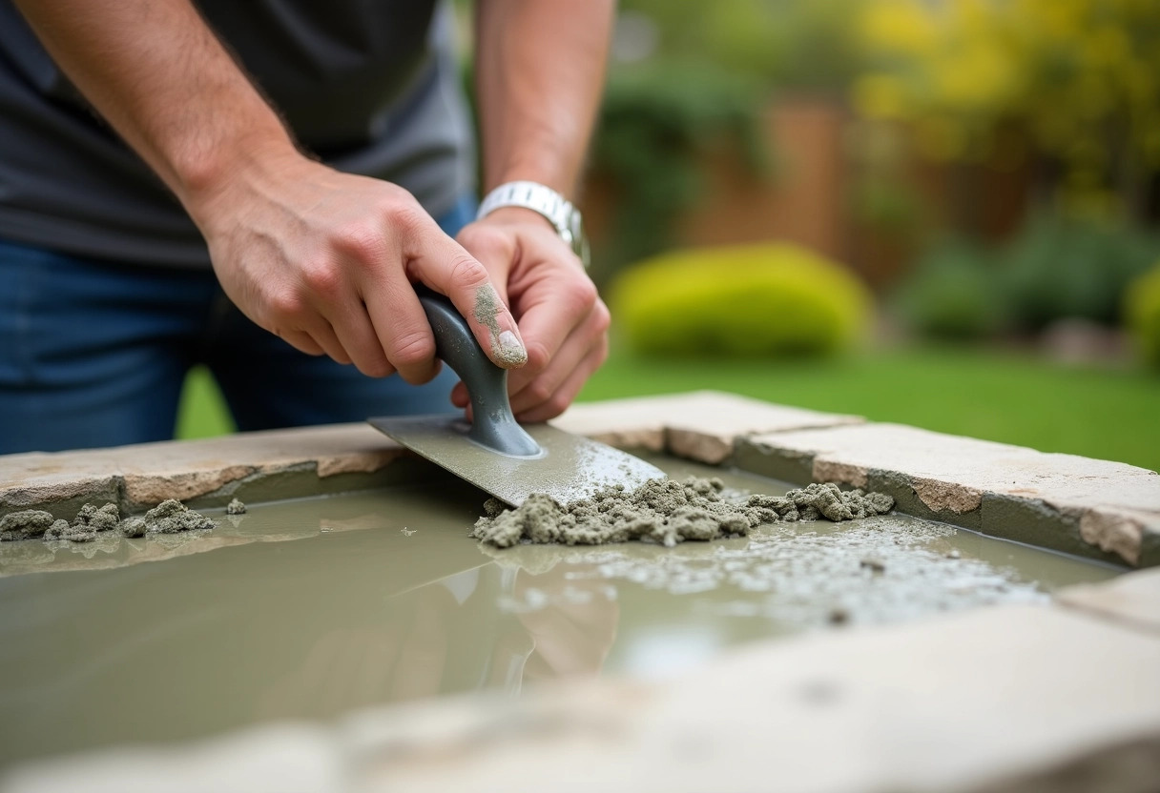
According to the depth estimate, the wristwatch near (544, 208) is 68.8 cm from the camera.
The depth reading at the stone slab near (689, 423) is 71.6 cm.
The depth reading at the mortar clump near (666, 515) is 55.9 cm.
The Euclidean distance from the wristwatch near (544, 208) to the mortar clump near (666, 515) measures 19.0 cm.
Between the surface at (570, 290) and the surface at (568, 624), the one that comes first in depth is the surface at (568, 624).
